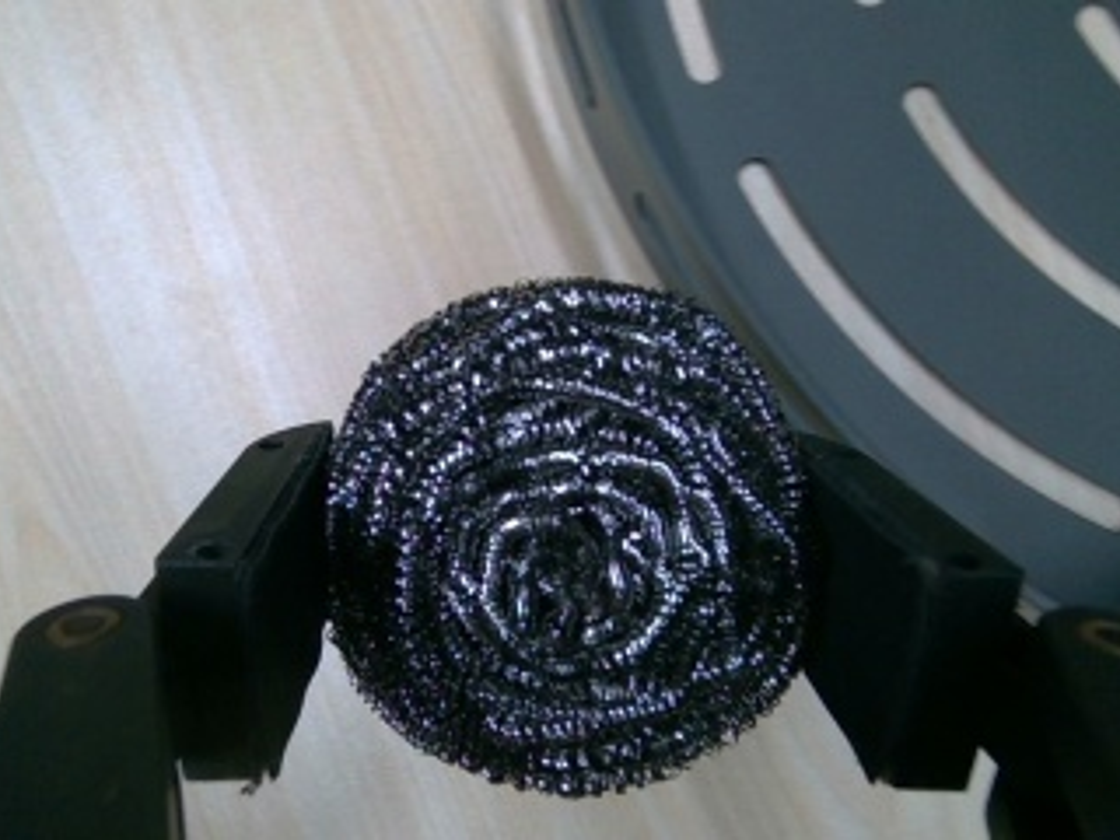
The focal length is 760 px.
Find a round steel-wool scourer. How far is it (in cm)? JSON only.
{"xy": [568, 600], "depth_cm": 6.6}
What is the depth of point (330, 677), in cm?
18.6
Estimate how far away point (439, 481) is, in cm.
6.8
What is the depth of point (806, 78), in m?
0.171
